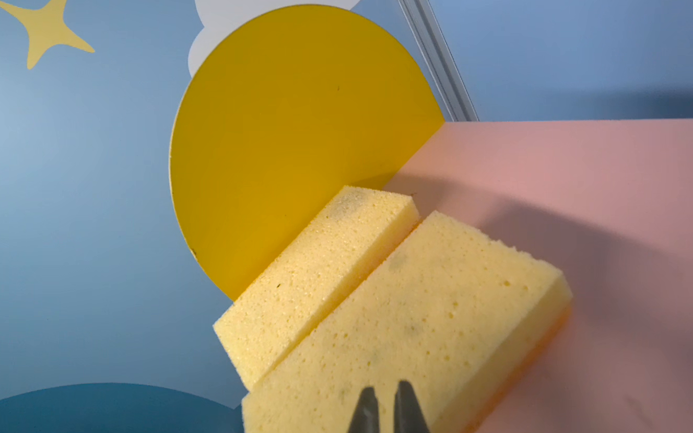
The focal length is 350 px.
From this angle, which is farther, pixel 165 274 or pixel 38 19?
pixel 165 274

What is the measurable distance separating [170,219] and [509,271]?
588mm

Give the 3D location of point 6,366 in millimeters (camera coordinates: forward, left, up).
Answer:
(616, 528, -219)

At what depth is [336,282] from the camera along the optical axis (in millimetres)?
176

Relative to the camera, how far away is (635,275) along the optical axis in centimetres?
11.4

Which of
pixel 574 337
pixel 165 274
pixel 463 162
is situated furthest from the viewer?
pixel 165 274

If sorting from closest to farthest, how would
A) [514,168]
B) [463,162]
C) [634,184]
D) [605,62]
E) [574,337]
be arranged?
[574,337]
[634,184]
[514,168]
[463,162]
[605,62]

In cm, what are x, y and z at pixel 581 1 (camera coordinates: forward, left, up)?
(32.2, -23.4, 20.0)

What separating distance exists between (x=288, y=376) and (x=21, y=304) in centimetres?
64.4

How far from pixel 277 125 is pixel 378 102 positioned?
0.244 feet

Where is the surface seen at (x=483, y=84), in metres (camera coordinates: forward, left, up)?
(0.552, -0.226, 0.203)

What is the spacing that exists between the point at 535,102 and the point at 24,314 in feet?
2.69

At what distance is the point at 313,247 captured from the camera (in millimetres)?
213

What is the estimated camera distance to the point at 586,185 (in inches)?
5.99

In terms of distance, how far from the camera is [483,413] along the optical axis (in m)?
0.11

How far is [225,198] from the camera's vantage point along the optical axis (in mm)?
215

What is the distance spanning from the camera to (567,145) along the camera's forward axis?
17.8 cm

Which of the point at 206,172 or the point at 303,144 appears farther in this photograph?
the point at 303,144

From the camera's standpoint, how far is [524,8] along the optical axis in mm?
387

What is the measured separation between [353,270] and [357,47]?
0.14 meters

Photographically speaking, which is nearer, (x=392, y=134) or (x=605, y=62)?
(x=392, y=134)

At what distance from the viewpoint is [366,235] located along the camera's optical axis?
0.618 feet

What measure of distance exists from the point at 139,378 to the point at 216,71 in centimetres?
66.4
